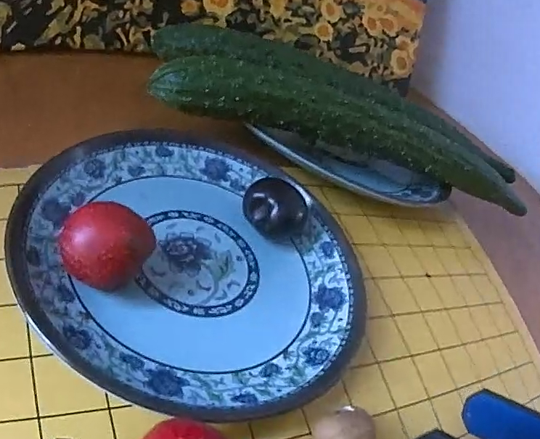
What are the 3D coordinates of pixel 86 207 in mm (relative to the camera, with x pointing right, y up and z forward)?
(-61, 6, 142)

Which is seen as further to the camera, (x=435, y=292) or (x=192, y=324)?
(x=435, y=292)

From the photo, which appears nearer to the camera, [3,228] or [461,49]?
[3,228]

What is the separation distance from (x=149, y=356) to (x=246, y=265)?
2.51 inches

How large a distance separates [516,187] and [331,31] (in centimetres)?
27.9

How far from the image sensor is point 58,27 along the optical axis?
282 mm

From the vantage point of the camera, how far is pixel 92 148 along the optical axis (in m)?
0.192

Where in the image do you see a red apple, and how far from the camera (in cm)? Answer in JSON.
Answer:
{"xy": [105, 244], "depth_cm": 13.6}

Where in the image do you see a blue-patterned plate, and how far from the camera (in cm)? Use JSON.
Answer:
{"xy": [323, 308], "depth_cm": 18.7}

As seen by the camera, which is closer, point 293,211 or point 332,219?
point 293,211

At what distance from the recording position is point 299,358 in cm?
16.3

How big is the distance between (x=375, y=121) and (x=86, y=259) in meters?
0.181

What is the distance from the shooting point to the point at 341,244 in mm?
209

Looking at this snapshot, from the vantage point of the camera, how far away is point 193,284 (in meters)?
0.171

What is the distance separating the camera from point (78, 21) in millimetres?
287

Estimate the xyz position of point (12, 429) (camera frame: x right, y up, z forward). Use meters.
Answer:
(-0.077, -0.062, 0.107)

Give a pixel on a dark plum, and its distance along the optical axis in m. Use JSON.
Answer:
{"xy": [273, 206], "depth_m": 0.192}

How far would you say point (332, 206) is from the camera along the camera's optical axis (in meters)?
0.257

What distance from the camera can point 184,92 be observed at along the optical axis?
216 mm

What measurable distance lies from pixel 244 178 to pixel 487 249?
0.209m
